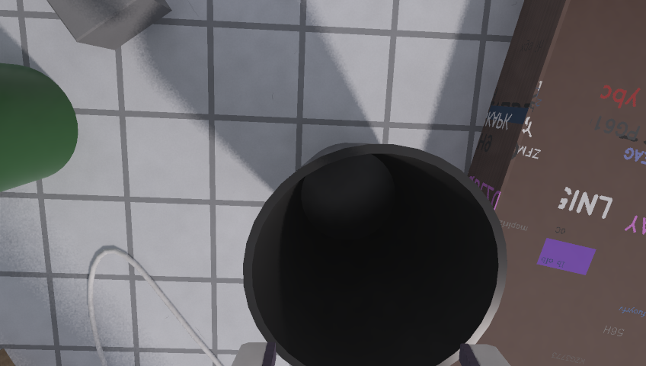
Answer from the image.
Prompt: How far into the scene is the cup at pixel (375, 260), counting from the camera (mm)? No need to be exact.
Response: About 221 mm.

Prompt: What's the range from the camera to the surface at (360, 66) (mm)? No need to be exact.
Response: Around 231 mm.

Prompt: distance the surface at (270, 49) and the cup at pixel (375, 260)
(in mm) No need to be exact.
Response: That's roughly 130 mm.

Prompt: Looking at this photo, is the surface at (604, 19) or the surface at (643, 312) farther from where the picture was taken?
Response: The surface at (643, 312), I'd say.

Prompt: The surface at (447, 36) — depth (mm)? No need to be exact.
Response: 228 mm or so.

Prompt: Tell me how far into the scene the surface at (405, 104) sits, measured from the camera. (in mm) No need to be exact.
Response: It's roughly 236 mm from the lens.

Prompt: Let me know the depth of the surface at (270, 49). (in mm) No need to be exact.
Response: Estimated at 227 mm.

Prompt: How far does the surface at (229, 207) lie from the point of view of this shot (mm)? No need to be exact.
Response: I'd estimate 246 mm.

